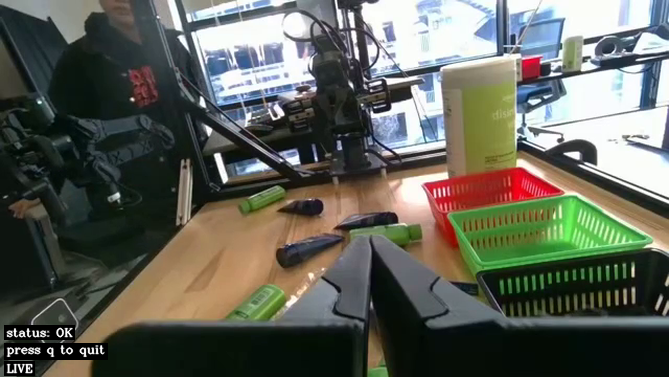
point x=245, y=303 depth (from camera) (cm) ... 35.3
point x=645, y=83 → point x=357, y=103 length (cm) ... 418.7
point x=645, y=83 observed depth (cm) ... 335.1
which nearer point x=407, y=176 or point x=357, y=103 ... point x=357, y=103
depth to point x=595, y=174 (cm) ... 53.3
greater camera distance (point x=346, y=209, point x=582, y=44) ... point x=582, y=44
